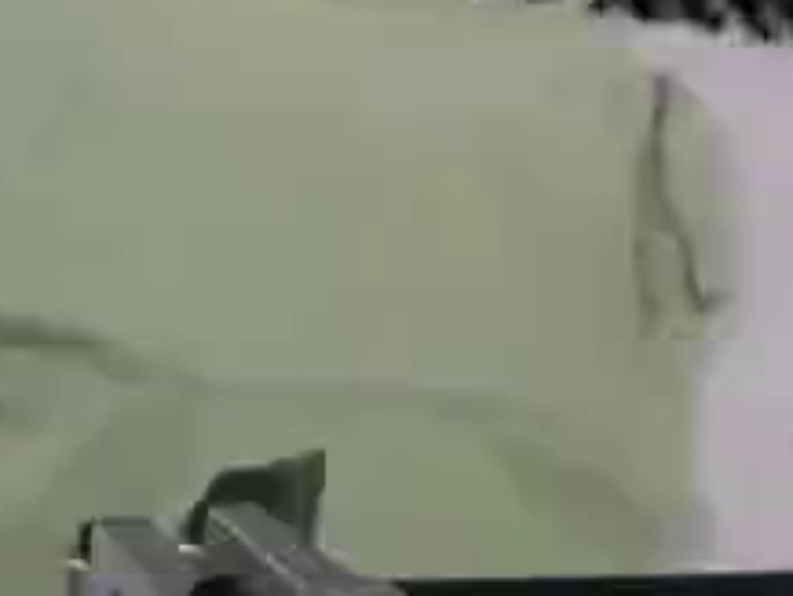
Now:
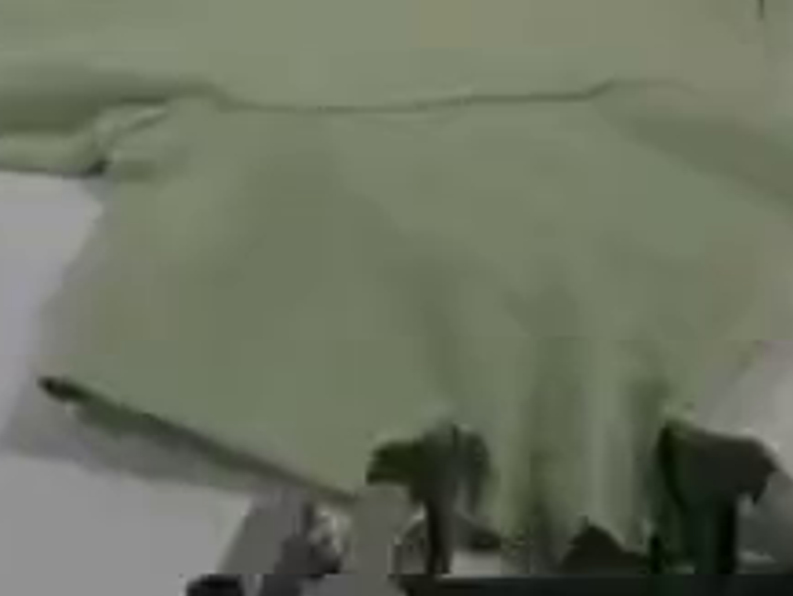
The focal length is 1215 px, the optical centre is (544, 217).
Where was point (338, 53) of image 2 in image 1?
[225, 322]
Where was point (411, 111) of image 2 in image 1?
[280, 397]
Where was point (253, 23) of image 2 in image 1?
[151, 277]
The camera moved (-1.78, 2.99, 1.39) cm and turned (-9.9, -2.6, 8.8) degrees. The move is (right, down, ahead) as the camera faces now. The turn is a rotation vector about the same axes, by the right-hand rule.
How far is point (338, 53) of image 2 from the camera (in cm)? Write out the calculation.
Match in image 1: (225, 322)
Lens distortion: small
Corrected for the turn = (225, 322) rotated by (9.9, 2.6, -8.8) degrees = (288, 155)
Parallax in y = 155 - 53 = 102 px
Pixels from centre = 155 - 217 = -62 px
Depth = (focal length × move down - pixels from centre × move ahead) / parallax = (1215 × 2.99 - (-62) × 1.39) / 102 = (3632.85 - (-86.18)) / 102 = 3719.03 / 102 = 36.5 cm
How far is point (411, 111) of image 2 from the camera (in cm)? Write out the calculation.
Match in image 1: (280, 397)
Lens distortion: small
Corrected for the turn = (280, 397) rotated by (9.9, 2.6, -8.8) degrees = (354, 219)
Parallax in y = 219 - 111 = 108 px
Pixels from centre = 219 - 217 = 2 px
Depth = (focal length × move down - pixels from centre × move ahead) / parallax = (1215 × 2.99 - 2 × 1.39) / 108 = (3632.85 - 2.78) / 108 = 3630.07 / 108 = 33.6 cm
